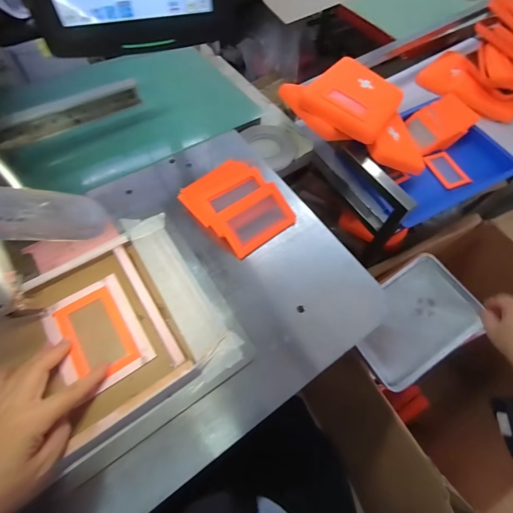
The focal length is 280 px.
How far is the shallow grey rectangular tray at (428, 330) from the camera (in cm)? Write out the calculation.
Edges: (364, 359), (464, 286)
Actual size ≈ 25.9 cm
Size in pixels = √((464 − 364)² + (359 − 286)²) = 124 px
Distance = focal length × actual size ÷ size in pixels = 280 × 25.9 ÷ 124 = 58.5 cm
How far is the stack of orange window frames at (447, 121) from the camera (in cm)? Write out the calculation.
Edges: (418, 146), (475, 113)
Actual size ≈ 16.7 cm
Size in pixels = √((475 − 418)² + (146 − 113)²) = 66 px
Distance = focal length × actual size ÷ size in pixels = 280 × 16.7 ÷ 66 = 70.8 cm
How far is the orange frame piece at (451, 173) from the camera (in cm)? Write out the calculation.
Edges: (431, 154), (460, 186)
Actual size ≈ 10.5 cm
Size in pixels = √((460 − 431)² + (186 − 154)²) = 43 px
Distance = focal length × actual size ÷ size in pixels = 280 × 10.5 ÷ 43 = 68.4 cm
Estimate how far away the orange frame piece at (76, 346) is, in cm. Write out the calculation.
Edges: (77, 299), (114, 373)
Actual size ≈ 9.7 cm
Size in pixels = √((114 − 77)² + (373 − 299)²) = 83 px
Distance = focal length × actual size ÷ size in pixels = 280 × 9.7 ÷ 83 = 32.7 cm
